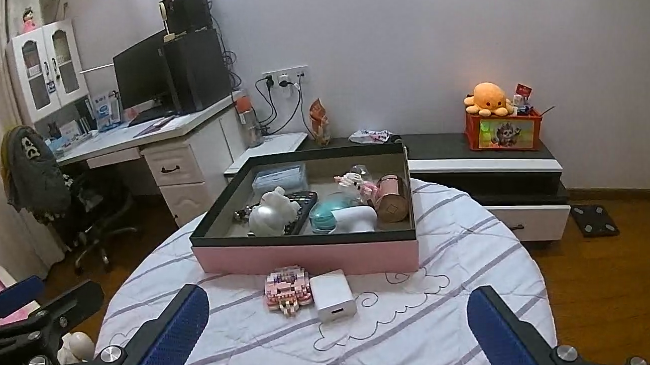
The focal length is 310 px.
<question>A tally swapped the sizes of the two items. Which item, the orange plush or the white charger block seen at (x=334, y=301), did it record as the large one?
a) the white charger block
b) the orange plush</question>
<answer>a</answer>
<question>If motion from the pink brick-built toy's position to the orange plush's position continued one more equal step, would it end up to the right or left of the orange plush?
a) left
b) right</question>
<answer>b</answer>
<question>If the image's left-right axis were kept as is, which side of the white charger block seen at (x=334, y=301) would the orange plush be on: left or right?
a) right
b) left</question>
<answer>a</answer>
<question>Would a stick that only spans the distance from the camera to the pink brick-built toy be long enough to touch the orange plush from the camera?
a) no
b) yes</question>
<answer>a</answer>
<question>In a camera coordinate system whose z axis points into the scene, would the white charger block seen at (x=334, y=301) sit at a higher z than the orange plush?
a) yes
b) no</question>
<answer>b</answer>
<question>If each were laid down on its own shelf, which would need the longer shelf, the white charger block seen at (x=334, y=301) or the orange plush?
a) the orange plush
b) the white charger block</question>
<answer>a</answer>
